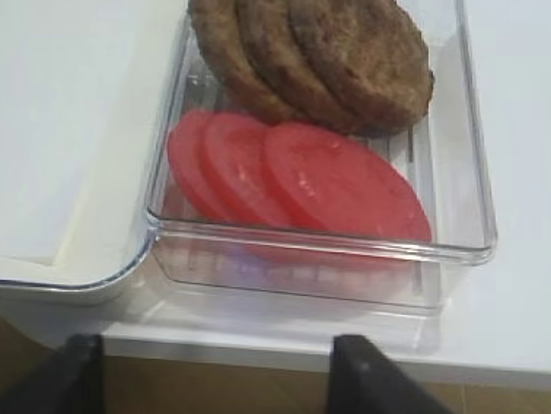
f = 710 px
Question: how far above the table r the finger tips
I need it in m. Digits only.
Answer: 0.151

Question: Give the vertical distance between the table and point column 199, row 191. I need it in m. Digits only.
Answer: 0.049

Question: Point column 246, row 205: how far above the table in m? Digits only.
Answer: 0.049

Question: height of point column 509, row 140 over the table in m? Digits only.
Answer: 0.000

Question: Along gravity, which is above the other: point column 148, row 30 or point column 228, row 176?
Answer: point column 228, row 176

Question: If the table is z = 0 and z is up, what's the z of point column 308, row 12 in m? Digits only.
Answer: 0.059

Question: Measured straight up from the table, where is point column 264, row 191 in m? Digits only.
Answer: 0.044

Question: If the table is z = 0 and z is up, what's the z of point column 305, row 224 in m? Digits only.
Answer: 0.042

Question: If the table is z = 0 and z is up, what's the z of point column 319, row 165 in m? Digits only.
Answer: 0.031

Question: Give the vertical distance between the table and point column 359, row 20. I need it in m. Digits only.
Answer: 0.042

